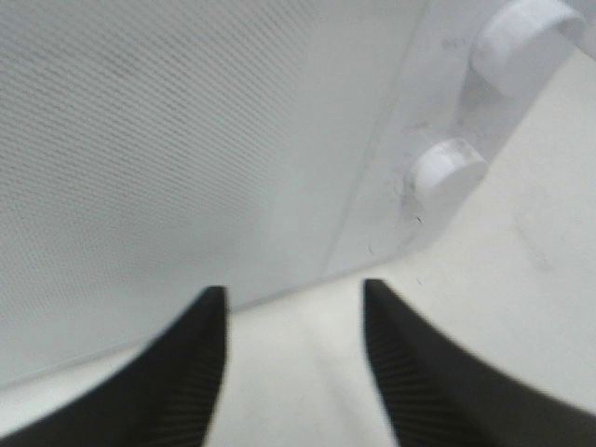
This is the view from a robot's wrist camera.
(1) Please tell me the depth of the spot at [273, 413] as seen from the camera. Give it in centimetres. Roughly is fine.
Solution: roughly 25 centimetres
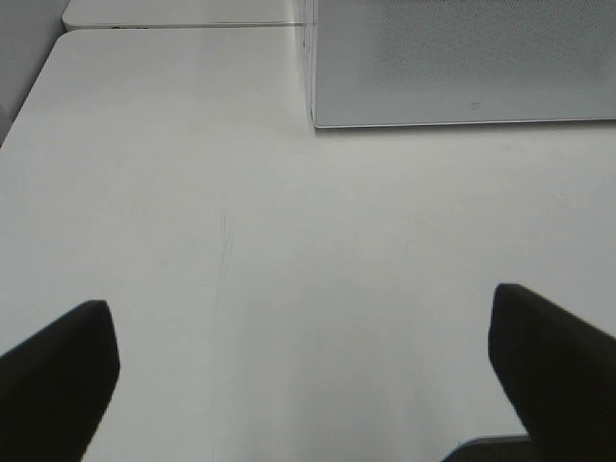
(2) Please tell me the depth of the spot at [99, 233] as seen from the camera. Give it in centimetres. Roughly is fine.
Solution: roughly 45 centimetres
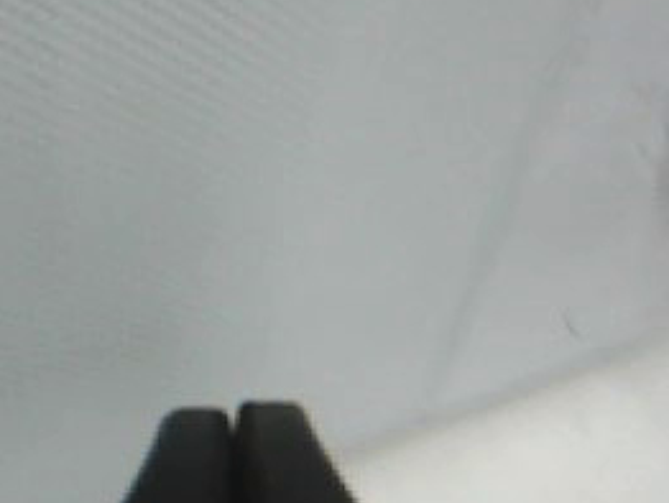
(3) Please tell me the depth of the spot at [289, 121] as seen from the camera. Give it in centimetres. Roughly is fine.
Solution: roughly 18 centimetres
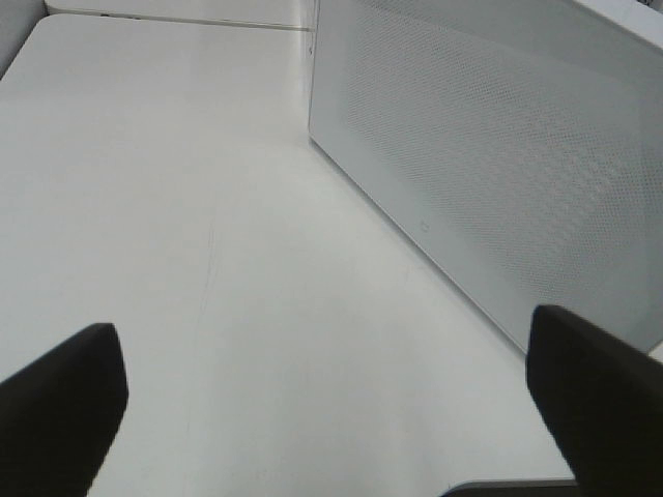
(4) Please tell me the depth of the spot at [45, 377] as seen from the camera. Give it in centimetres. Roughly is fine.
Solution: roughly 9 centimetres
